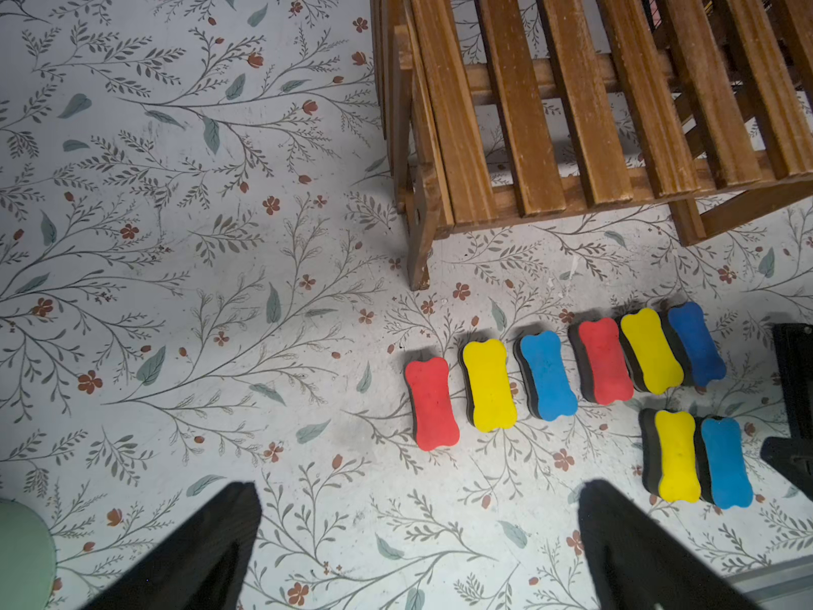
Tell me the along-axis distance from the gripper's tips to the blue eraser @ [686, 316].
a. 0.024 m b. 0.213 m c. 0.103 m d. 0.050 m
b.
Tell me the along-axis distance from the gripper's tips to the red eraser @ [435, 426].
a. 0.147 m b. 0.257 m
a.
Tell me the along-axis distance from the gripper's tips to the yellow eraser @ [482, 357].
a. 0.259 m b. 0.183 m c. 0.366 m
b.
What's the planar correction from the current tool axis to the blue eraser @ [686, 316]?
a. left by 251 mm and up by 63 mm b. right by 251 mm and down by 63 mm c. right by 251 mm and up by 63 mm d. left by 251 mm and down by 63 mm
b.
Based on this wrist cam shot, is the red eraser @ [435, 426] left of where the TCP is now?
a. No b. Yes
a.
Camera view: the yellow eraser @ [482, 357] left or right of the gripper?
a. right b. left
a.
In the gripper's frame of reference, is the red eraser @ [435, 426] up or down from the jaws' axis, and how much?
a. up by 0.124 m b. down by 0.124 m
b.
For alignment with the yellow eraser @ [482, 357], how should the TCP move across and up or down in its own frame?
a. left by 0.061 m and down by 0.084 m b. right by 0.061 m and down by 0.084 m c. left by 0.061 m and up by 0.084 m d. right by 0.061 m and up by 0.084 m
b.
